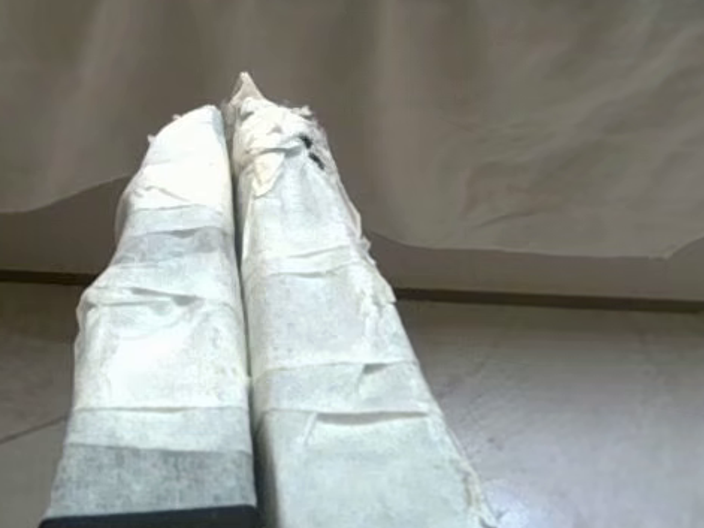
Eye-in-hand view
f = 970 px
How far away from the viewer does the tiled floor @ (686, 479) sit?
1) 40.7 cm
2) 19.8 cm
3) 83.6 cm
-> 3)
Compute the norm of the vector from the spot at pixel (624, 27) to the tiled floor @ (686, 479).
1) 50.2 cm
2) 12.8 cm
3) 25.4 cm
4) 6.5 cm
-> 1)
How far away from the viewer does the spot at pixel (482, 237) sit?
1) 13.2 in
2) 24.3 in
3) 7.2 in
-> 2)
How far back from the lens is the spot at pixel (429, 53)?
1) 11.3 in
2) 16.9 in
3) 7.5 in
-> 2)
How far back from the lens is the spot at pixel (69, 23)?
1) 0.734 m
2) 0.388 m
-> 2)
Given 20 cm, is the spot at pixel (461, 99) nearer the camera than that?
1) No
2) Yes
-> 1)
